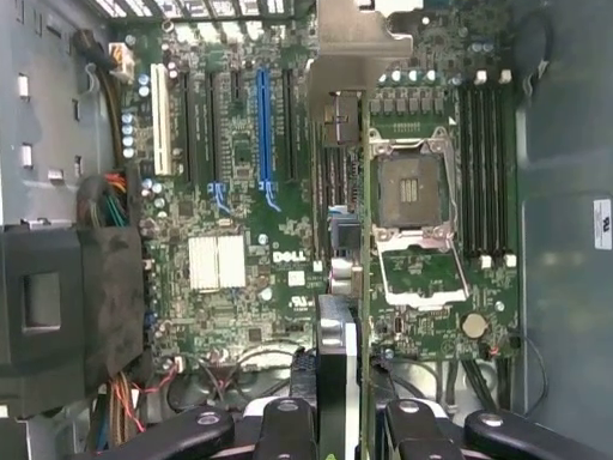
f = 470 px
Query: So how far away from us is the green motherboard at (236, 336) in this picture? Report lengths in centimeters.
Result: 38.9
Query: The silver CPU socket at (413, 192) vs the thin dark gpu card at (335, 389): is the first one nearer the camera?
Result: No.
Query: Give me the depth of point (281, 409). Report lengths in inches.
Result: 4.1
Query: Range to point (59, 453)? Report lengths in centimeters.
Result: 28.3
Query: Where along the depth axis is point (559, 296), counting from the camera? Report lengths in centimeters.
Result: 32.8
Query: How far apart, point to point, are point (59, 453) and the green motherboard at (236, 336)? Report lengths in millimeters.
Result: 147
